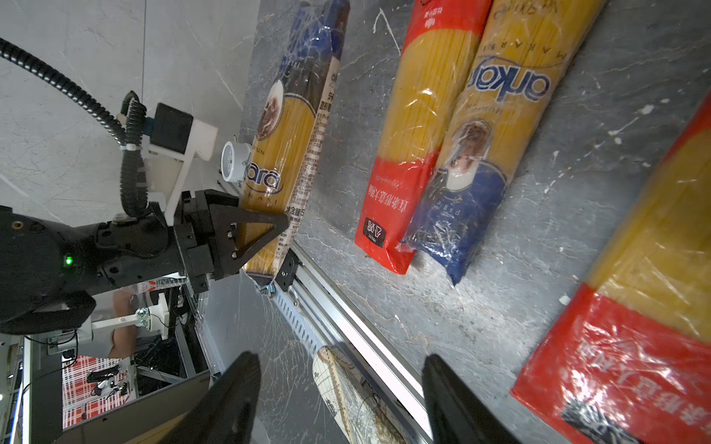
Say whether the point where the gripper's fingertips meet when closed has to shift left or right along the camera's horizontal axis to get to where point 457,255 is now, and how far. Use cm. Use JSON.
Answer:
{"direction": "right", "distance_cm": 10.1}

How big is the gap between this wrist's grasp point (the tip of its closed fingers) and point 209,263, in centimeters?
17.2

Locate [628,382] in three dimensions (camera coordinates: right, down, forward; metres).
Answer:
(0.172, 0.089, 0.149)

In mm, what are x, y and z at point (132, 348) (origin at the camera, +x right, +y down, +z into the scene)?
(-1044, 596, 1251)

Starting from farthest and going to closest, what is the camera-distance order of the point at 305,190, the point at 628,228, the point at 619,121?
the point at 305,190
the point at 619,121
the point at 628,228

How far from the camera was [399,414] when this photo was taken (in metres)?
0.300

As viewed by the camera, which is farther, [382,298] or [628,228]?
[382,298]

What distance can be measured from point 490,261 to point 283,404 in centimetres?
45.9

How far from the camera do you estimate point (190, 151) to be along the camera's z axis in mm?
210

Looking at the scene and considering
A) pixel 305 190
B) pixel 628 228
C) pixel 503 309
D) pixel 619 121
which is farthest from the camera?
pixel 305 190

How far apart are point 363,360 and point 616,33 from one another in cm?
37.4

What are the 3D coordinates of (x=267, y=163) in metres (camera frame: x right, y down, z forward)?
(-0.073, -0.055, 0.248)

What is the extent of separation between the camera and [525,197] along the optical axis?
20.6 centimetres

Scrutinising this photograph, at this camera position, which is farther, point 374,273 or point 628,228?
point 374,273

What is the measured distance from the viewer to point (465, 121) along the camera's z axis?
0.677 ft

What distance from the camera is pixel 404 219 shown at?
252 mm

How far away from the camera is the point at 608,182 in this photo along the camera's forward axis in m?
0.173

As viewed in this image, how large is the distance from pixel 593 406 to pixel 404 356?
164 mm

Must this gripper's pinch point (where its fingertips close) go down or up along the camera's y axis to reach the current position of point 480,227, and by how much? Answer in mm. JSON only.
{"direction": "up", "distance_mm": 46}

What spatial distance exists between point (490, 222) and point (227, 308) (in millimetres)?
657

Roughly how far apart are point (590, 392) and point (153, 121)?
0.355m

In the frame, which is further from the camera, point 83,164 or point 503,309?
point 83,164

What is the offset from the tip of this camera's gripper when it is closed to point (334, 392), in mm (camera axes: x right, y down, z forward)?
(-6, 155, 226)

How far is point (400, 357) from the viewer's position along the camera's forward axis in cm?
29.8

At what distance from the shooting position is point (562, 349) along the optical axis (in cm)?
17.3

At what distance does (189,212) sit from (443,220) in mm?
223

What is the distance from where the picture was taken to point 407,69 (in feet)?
0.794
